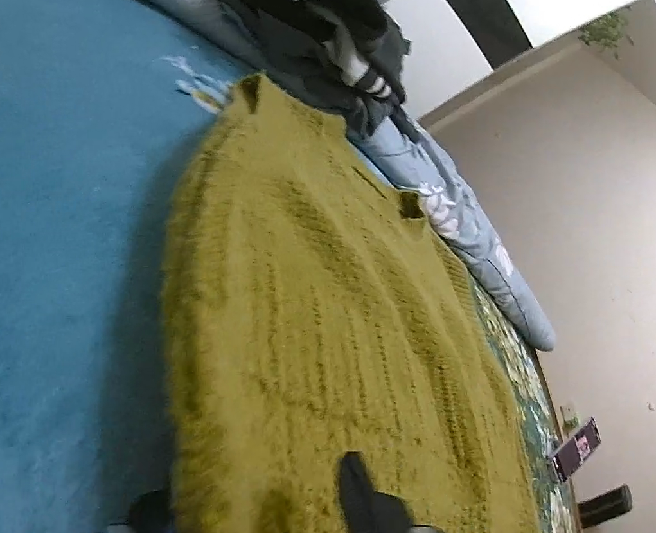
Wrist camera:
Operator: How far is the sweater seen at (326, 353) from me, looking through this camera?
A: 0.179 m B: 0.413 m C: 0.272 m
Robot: A
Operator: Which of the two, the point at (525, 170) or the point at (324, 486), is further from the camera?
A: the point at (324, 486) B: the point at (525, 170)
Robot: B
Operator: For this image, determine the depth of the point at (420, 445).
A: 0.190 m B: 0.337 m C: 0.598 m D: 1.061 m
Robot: A
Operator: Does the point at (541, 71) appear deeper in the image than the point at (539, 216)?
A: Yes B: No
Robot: A
